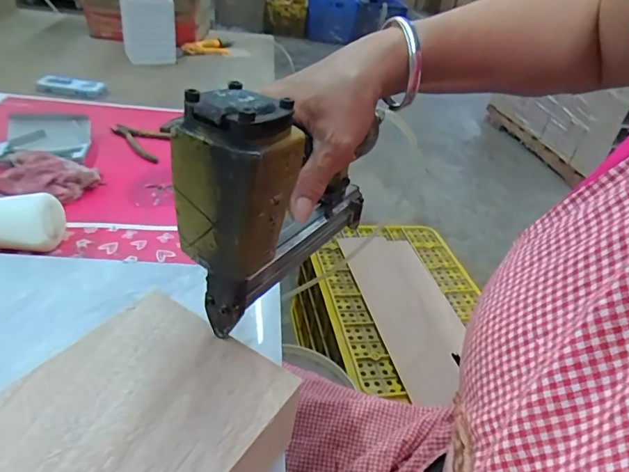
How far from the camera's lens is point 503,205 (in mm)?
2393

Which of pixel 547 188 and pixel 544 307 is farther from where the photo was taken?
pixel 547 188

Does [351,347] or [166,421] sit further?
[351,347]

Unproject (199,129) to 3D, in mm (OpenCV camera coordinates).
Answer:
(-59, -55, 232)

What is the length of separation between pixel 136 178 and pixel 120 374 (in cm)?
43.9

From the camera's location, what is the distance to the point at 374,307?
108.5 centimetres

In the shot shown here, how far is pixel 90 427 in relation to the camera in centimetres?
26.3

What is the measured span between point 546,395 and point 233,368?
0.675 feet

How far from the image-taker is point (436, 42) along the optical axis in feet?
1.09

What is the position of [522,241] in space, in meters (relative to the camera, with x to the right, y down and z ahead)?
(0.107, 0.003, 0.241)

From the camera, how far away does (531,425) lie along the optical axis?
160mm

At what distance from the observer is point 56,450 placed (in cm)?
24.9

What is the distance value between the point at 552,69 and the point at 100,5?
125.5 cm

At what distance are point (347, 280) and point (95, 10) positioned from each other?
1005 millimetres

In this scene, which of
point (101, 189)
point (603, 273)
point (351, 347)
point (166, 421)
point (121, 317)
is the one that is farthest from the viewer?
point (351, 347)

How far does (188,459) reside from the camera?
25.6 cm

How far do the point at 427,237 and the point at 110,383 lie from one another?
1.17 meters

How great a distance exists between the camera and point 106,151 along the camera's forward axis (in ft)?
2.34

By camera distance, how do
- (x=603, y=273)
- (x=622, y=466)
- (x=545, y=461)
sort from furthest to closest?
(x=603, y=273)
(x=545, y=461)
(x=622, y=466)

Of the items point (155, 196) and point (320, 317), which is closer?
point (155, 196)

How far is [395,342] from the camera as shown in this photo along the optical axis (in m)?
0.99

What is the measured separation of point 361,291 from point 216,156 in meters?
0.92

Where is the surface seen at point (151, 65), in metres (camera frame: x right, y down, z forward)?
(-0.429, -0.448, 1.187)
